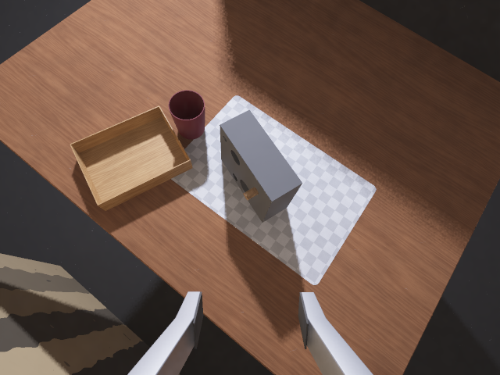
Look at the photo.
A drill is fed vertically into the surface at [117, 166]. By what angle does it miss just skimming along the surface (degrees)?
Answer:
90
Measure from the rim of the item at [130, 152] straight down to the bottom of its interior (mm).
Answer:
33
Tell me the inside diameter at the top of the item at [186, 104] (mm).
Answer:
59
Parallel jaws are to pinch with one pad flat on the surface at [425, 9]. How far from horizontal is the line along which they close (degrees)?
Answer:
0
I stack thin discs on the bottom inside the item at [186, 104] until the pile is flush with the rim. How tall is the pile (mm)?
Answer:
74
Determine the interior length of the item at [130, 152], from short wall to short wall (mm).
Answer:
166
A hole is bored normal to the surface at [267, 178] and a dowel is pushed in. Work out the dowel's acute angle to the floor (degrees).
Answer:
90
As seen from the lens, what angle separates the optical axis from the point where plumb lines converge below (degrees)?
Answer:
20
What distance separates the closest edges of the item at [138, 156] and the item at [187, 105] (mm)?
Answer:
8
